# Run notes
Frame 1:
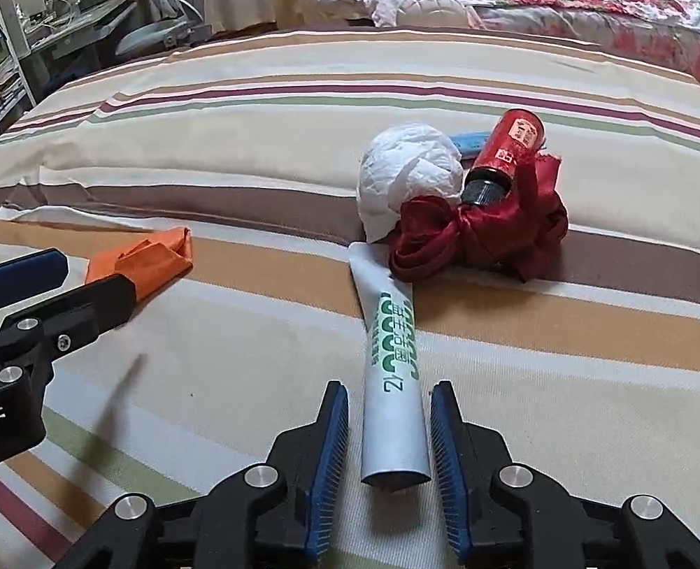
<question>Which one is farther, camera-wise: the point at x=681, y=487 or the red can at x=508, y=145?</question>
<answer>I think the red can at x=508, y=145.</answer>
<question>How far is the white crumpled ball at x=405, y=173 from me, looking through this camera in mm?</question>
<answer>The camera is 147 mm from the white crumpled ball at x=405, y=173.</answer>
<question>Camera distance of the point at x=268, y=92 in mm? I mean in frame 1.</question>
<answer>Roughly 285 mm from the viewpoint.</answer>
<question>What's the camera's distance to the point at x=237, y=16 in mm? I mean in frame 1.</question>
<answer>Roughly 2324 mm.</answer>
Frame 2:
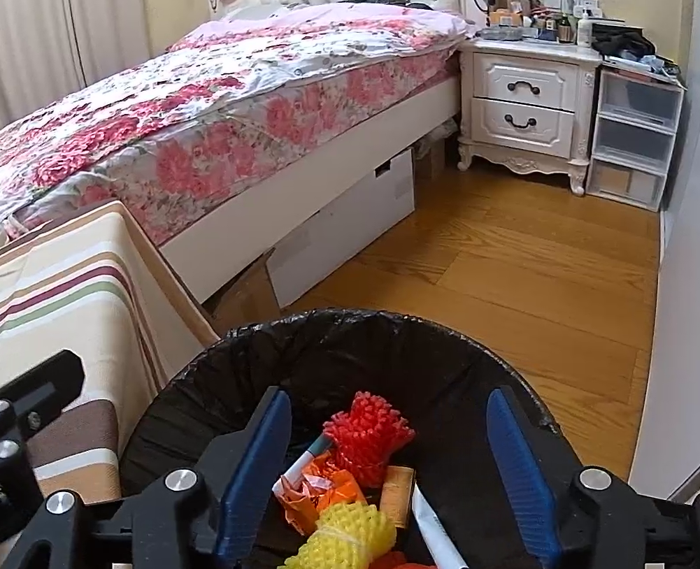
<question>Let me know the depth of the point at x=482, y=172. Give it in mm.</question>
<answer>It's 1706 mm away.</answer>
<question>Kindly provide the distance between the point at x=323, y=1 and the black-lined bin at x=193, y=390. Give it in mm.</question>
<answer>Around 2274 mm, point to point.</answer>
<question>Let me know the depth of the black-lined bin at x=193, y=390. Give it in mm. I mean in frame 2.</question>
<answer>Depth: 287 mm.</answer>
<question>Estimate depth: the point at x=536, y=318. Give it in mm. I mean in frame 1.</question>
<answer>The camera is 138 mm from the point at x=536, y=318.</answer>
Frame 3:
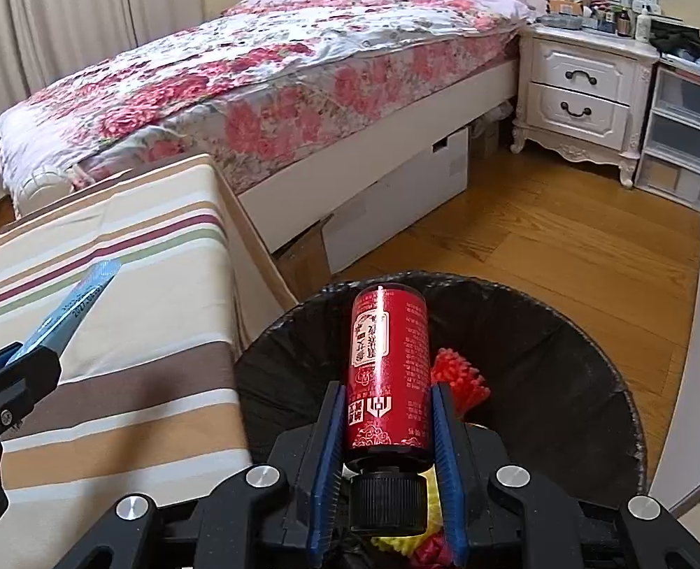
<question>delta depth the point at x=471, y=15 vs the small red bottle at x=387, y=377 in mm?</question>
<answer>Looks like 1032 mm.</answer>
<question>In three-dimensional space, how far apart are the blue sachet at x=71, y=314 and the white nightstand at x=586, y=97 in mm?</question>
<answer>Around 1668 mm.</answer>
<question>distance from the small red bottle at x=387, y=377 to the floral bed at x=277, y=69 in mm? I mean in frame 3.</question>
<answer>Roughly 793 mm in a straight line.</answer>
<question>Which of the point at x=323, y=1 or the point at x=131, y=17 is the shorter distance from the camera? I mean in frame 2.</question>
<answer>The point at x=323, y=1 is in front.</answer>
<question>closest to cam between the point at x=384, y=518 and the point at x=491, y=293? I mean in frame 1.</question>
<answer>The point at x=384, y=518 is the nearer one.</answer>
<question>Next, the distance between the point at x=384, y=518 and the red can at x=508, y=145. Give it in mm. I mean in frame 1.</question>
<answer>Looks like 148 mm.</answer>
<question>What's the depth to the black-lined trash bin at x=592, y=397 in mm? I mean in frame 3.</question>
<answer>Estimated at 245 mm.</answer>
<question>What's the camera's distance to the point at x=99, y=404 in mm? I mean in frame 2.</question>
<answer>I'd say 179 mm.</answer>
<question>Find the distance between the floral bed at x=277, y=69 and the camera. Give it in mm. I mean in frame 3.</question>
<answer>Around 752 mm.</answer>
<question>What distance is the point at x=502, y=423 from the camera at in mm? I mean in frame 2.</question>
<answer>Estimated at 97 mm.</answer>
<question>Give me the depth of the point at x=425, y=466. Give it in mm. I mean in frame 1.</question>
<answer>The point at x=425, y=466 sits about 98 mm away.</answer>
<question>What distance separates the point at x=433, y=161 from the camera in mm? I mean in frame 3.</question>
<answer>About 1285 mm from the camera.</answer>
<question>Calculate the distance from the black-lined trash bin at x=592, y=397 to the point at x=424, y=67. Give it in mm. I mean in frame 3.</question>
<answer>Estimated: 1036 mm.</answer>
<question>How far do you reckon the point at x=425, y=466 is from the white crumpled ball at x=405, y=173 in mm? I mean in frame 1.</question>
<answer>Straight line: 97 mm.</answer>
